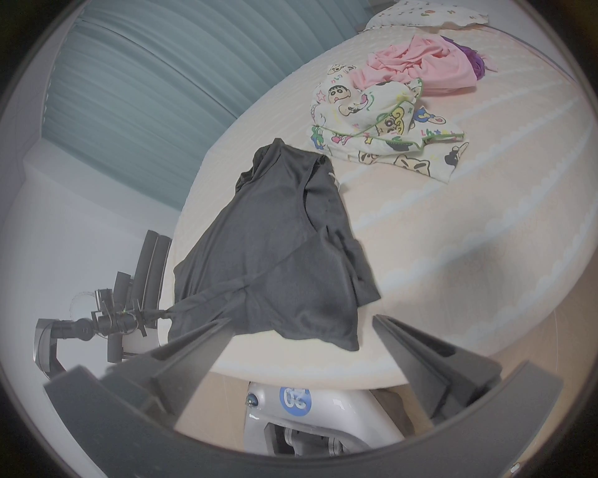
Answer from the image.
pixel 318,93 depth estimate: 0.258 meters
pixel 193,258 depth estimate: 0.435 meters
pixel 165,150 depth estimate: 1.322 meters
pixel 377,378 depth estimate: 0.118 meters
